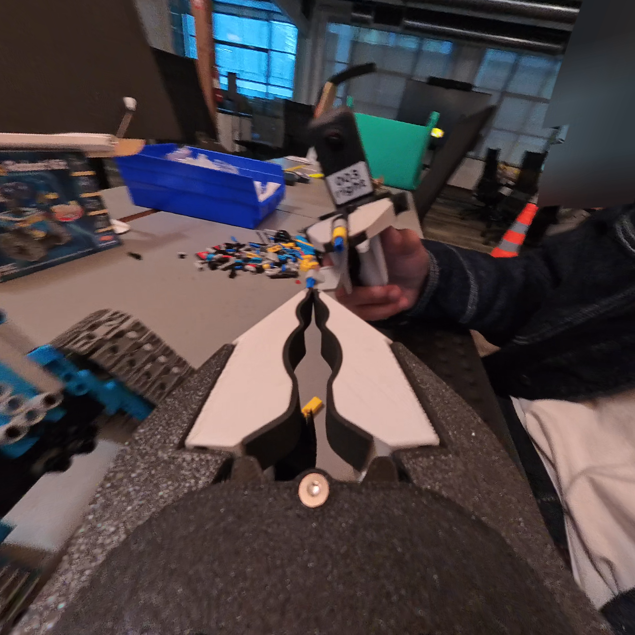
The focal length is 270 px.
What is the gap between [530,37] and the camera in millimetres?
4122

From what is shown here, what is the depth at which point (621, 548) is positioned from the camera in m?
0.187

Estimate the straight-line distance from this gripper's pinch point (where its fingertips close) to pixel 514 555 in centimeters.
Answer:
12.6

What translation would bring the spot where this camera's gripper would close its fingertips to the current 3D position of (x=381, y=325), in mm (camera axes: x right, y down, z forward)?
(84, 25, 197)

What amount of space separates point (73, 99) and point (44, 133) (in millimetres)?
67

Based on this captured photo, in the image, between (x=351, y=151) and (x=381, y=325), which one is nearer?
(x=351, y=151)

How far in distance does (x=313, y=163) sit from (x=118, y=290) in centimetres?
149.5

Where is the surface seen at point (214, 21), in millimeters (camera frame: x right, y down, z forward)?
(-1874, -5410, 4861)

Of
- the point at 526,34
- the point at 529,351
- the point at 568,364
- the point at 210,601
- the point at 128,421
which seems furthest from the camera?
the point at 526,34

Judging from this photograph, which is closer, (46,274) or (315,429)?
(315,429)

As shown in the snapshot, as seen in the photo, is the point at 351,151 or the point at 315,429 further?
the point at 351,151

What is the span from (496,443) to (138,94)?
0.606 metres

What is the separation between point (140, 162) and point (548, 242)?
0.679 meters

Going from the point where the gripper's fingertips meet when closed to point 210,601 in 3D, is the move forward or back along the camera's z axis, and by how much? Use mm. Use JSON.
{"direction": "back", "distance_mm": 114}

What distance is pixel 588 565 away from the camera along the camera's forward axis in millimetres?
197

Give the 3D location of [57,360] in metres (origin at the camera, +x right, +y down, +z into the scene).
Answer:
(-0.130, 0.022, 0.133)

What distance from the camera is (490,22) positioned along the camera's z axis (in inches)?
163.97

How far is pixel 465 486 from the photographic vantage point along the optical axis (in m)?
0.056

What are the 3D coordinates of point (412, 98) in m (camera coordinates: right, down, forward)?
(1.766, -4.062, 4.932)

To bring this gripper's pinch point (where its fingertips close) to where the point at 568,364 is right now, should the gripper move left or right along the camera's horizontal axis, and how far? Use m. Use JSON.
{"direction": "right", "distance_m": 0.280}

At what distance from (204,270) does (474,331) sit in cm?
40.4

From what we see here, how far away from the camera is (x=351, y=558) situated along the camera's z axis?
0.043m

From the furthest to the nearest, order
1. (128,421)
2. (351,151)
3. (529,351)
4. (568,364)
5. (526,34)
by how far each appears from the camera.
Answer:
1. (526,34)
2. (529,351)
3. (568,364)
4. (351,151)
5. (128,421)

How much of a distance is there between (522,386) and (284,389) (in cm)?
40.4

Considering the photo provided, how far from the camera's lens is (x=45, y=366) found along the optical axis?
0.424ft

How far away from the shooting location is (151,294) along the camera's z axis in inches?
12.97

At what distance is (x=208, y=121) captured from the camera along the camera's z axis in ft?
4.710
